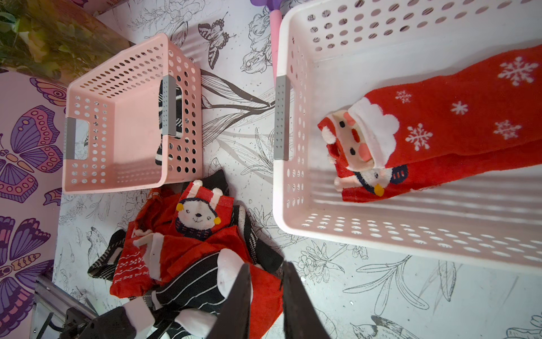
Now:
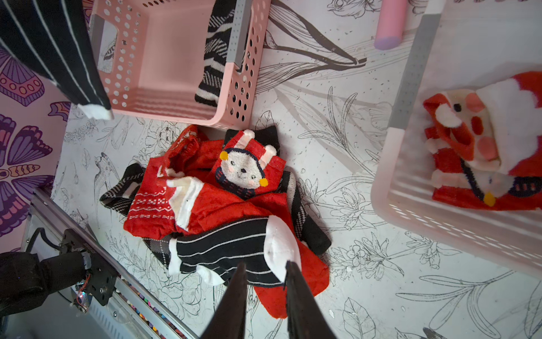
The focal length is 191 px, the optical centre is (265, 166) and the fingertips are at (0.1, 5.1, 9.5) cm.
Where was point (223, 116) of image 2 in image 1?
[167, 177]
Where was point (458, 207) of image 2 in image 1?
[361, 203]
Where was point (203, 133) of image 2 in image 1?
[169, 189]
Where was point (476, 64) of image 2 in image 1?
[347, 88]
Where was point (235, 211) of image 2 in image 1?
[194, 253]
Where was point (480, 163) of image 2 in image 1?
[356, 166]
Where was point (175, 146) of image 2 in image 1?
[143, 208]
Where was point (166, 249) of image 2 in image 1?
[150, 303]
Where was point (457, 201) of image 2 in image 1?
[358, 198]
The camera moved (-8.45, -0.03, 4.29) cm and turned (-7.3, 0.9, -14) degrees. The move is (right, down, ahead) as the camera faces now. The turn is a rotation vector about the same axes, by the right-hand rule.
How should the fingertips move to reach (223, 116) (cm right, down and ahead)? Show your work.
In image 1: (167, 177)
Lens distortion: small
Corrected for the turn = (167, 177) rotated by (7.3, -0.9, 14) degrees = (166, 128)
Disparity in x = 166 - 223 = -57 px
Pixels from centre = 166 - 265 = -99 px
Depth = (focal length * move right - pixels from centre * move ahead) / disparity = (191 * (-8.45) - (-99) * 4.29) / (-57) = (-1613.95 - (-424.71)) / (-57) = -1189.24 / (-57) = 20.9 cm
Right of the camera ~ -4.6 cm
Down from the camera ~ -5.0 cm
Offset = (right, down, depth) - fingertips = (-4.6, -5.0, 20.9) - (0.1, 5.1, 9.5) = (-4.7, -10.1, 11.4) cm
Between the fingers? no
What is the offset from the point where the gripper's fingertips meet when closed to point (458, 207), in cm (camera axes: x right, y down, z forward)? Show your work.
In image 1: (361, 203)
Lens distortion: small
Corrected for the turn = (361, 203) rotated by (7.3, -0.9, 14) degrees = (347, 199)
Disparity in x = 347 - 458 = -111 px
Pixels from centre = 347 - 265 = 82 px
Depth = (focal length * move right - pixels from centre * move ahead) / disparity = (191 * (-8.45) - 82 * 4.29) / (-111) = (-1613.95 - 351.78) / (-111) = -1965.73 / (-111) = 17.7 cm
Right of the camera ~ 18.0 cm
Down from the camera ~ 3.6 cm
Offset = (right, down, depth) - fingertips = (18.0, 3.6, 17.7) - (0.1, 5.1, 9.5) = (17.9, -1.5, 8.2) cm
Between the fingers? no
